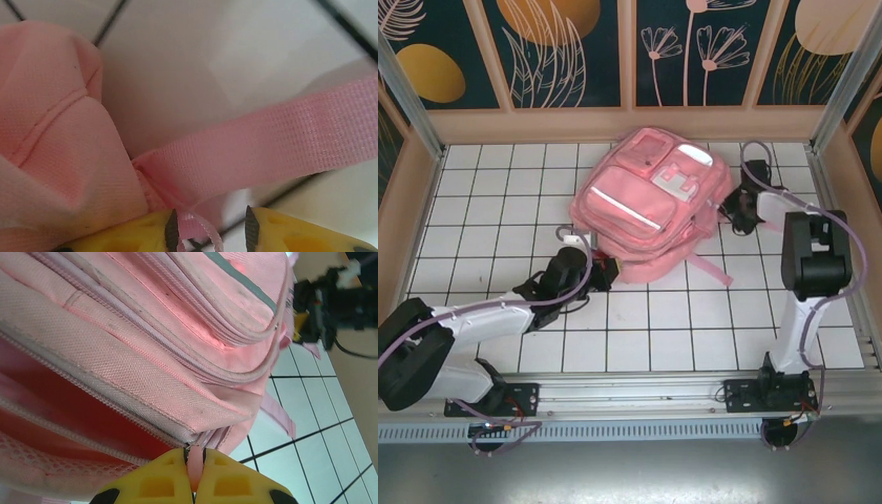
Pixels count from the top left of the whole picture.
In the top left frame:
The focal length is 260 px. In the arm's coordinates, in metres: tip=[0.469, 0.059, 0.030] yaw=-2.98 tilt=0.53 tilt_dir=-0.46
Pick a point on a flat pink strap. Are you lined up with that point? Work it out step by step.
Flat pink strap: at (290, 143)
Going straight down, the gripper lands at: (225, 204)
Offset right in the image ~ 0.025 m
Offset up in the image ~ 0.029 m
Image right, in the arm's axes = (cos(yaw), sin(yaw)) = (cos(-2.98), sin(-2.98)) = (-0.987, -0.161)
Image up, in the arm's axes = (-sin(yaw), cos(yaw)) = (0.161, -0.987)
Move = offset right * image right + offset up * image up = 0.025 * (-0.987, -0.161) + 0.029 * (0.161, -0.987) = (-0.020, -0.033) m
New position = tip + move = (0.469, 0.059) + (-0.020, -0.033) = (0.449, 0.026) m
Distance to move = sqrt((-0.020)**2 + (-0.033)**2) = 0.039 m
Lined up (within 0.02 m)? 0.039 >= 0.02, so no
